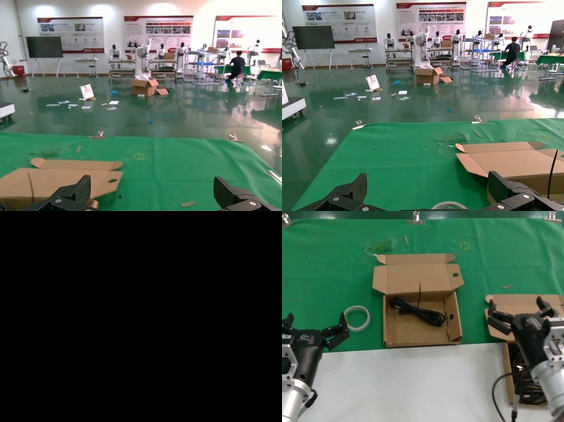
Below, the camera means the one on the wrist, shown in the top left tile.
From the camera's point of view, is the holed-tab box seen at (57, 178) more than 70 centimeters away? No
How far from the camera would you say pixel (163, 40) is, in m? Depth: 7.167 meters.
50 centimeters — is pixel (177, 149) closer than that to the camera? No
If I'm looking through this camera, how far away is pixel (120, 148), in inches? Around 26.8 inches.
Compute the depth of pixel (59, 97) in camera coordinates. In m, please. 4.426 meters from the camera.
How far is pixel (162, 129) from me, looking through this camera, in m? That's 2.846 meters.
